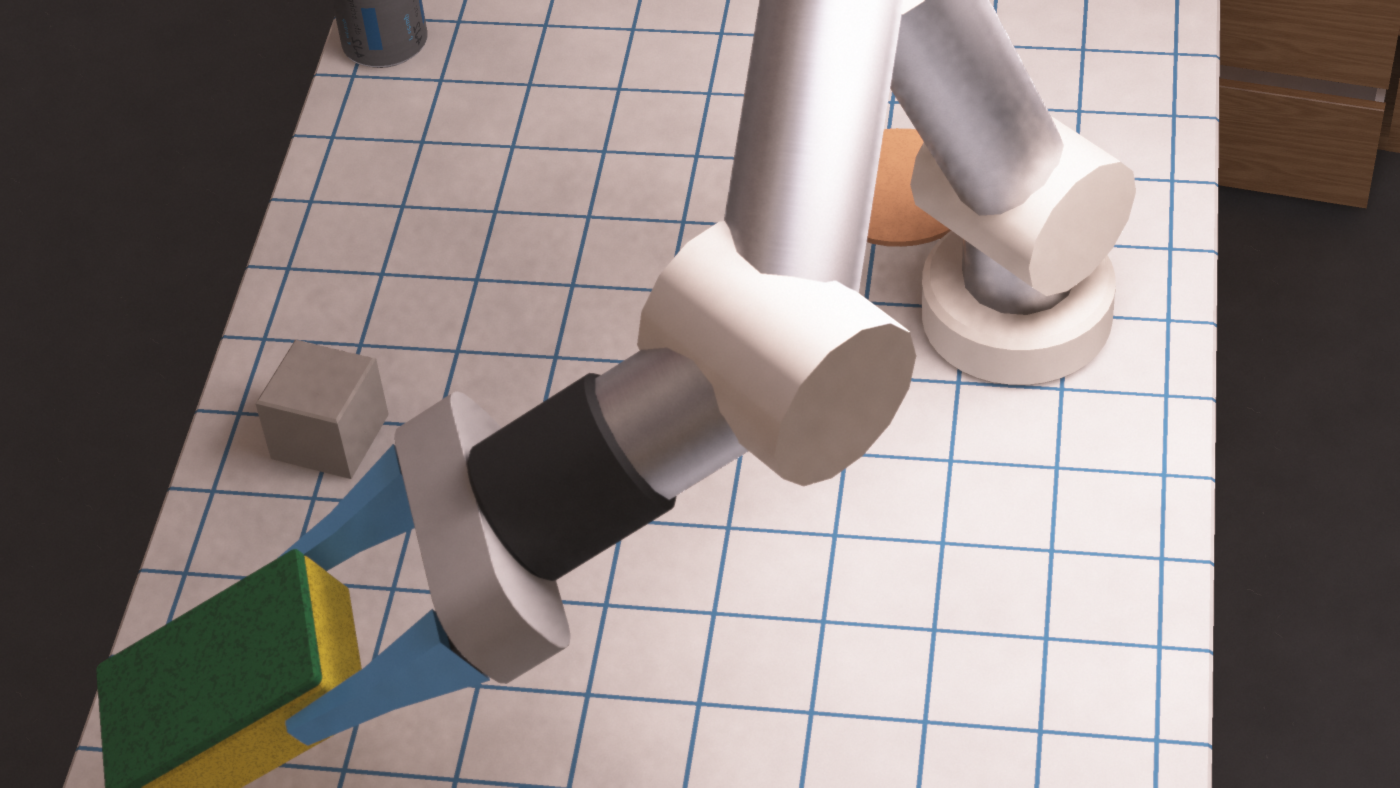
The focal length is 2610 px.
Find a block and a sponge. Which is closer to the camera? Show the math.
Block: at (322, 408), depth ≈ 133.6 cm
Sponge: at (226, 681), depth ≈ 111.2 cm
Depths: 111.2 < 133.6
Answer: sponge
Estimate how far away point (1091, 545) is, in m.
1.31
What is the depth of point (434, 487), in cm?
109.4
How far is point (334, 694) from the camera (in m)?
1.09
